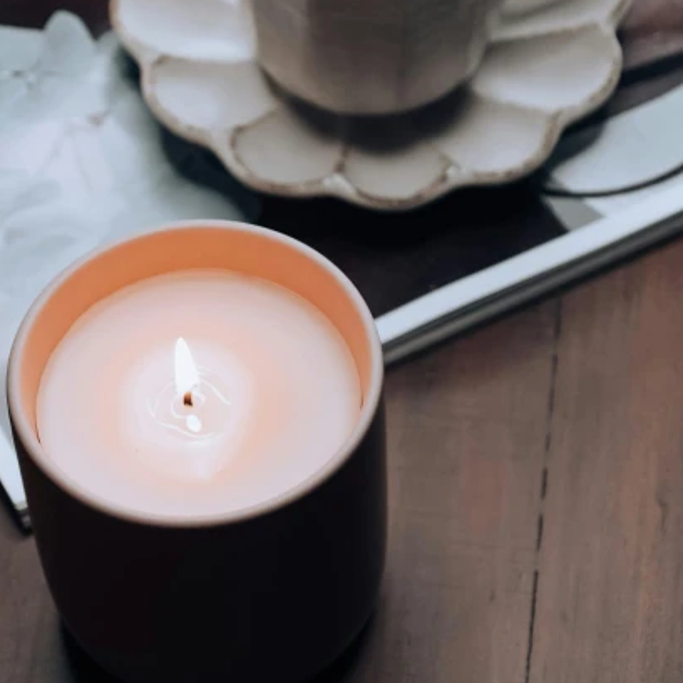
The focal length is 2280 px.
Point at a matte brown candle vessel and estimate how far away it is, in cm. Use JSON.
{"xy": [223, 563], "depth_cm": 48.3}
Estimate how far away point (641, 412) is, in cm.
59.1
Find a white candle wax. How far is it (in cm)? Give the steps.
Pixel: (198, 394)
Edge pixels: (37, 414), (355, 374)
Span in pixels = √((355 − 37)² + (414 − 374)²) = 321 px
Actual span ≈ 7.3 cm
Depth = focal length × actual span ÷ span in pixels = 2280 × 7.3 ÷ 321 = 51.9 cm
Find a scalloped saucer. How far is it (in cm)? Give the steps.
Pixel: (362, 154)
Edge pixels: (121, 39), (608, 94)
Span in pixels = √((608 − 121)² + (94 − 39)²) = 490 px
Actual span ≈ 13.7 cm
Depth = focal length × actual span ÷ span in pixels = 2280 × 13.7 ÷ 490 = 63.7 cm
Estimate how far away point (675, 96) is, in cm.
64.0
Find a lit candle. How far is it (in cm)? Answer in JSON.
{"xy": [205, 459], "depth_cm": 51.0}
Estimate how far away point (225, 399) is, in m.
0.519
